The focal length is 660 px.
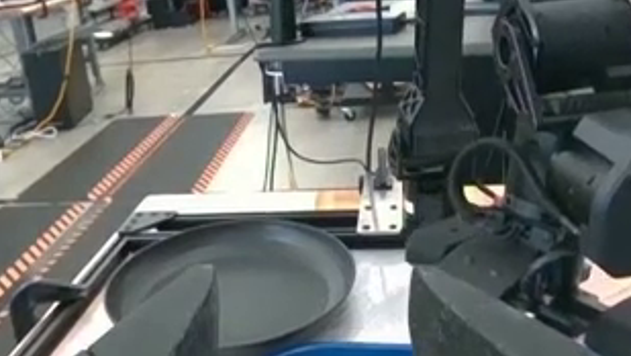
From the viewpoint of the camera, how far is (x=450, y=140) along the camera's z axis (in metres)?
0.710

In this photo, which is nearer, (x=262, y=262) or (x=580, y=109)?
(x=580, y=109)

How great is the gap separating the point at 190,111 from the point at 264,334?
425.6 cm

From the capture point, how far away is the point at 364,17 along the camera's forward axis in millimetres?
1341

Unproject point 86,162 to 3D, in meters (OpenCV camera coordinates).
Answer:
(-1.398, -0.093, 3.916)

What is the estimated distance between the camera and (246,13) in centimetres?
635.9

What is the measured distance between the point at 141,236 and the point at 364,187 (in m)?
0.306

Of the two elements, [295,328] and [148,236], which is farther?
[148,236]

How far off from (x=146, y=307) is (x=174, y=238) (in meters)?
0.736

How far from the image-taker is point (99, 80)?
5.474m

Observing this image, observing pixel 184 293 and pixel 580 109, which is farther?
pixel 580 109

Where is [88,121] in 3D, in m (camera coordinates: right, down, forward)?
(-1.696, -0.418, 4.796)

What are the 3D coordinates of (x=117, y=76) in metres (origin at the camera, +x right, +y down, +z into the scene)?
(-1.736, -0.881, 5.636)

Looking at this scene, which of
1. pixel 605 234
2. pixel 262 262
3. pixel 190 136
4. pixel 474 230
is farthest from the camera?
pixel 190 136

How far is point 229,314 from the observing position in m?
0.674

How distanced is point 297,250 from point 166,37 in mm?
5726

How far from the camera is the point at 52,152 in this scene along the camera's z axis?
4.204 m

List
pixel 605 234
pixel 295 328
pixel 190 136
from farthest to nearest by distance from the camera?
pixel 190 136
pixel 295 328
pixel 605 234

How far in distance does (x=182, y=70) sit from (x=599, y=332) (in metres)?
5.610

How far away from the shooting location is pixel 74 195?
346.7 cm

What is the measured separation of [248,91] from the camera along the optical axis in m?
5.081

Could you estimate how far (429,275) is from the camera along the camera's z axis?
0.333ft

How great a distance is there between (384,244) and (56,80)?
4.485 metres
